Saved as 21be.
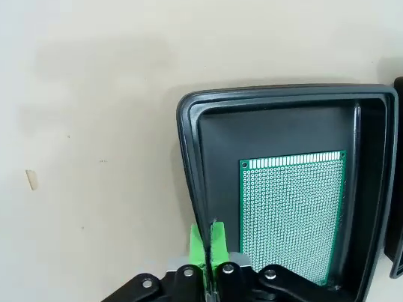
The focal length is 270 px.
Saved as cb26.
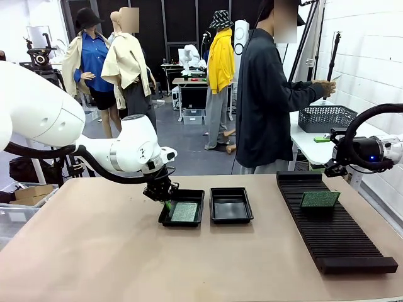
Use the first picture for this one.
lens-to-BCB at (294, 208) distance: 15.8 cm
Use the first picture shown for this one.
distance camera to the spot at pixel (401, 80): 15.4 cm
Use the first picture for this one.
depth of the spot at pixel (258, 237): 16.0 cm
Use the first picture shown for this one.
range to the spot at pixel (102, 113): 13.3 cm
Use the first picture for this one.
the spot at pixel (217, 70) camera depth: 14.0 cm
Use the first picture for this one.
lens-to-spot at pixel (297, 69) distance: 14.8 cm
